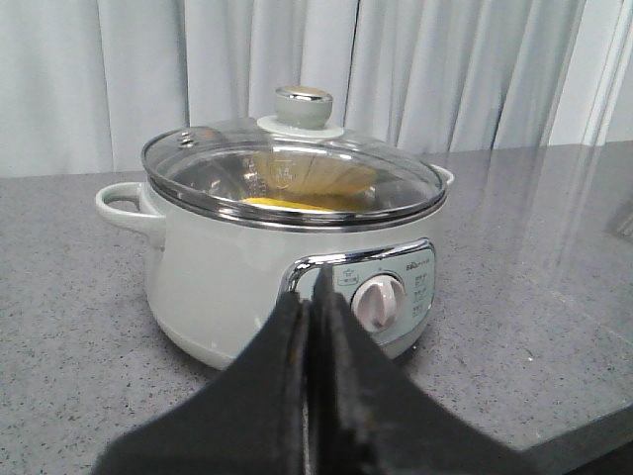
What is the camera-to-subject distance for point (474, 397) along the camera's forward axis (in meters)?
0.364

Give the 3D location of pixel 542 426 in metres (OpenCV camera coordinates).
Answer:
(0.158, 0.147, 0.343)

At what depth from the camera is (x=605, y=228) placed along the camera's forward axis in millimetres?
695

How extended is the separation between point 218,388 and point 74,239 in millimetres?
540

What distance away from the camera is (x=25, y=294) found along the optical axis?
0.443 meters

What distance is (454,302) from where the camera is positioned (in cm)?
48.2

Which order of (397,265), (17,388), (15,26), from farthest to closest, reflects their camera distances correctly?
1. (15,26)
2. (17,388)
3. (397,265)

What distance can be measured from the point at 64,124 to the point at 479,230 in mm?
609

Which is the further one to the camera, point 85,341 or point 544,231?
point 544,231

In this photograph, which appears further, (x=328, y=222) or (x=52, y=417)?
(x=52, y=417)

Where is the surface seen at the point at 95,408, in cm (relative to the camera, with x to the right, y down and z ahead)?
(-14.8, 12.9, 32.7)

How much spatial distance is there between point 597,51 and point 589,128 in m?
0.179

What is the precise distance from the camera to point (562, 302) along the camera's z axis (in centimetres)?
49.9

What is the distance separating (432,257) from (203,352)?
17.3 centimetres

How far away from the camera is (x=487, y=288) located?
513 millimetres

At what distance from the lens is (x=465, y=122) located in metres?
1.033

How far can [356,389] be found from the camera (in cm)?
7.4

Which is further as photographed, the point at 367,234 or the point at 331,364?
the point at 367,234

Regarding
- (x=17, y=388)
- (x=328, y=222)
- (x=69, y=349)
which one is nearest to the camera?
(x=328, y=222)

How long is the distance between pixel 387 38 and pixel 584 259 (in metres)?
0.509

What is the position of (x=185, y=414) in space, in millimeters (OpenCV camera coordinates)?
(-17, 26, 65)

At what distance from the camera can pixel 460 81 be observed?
39.08 inches

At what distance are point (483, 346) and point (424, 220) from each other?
0.157 meters
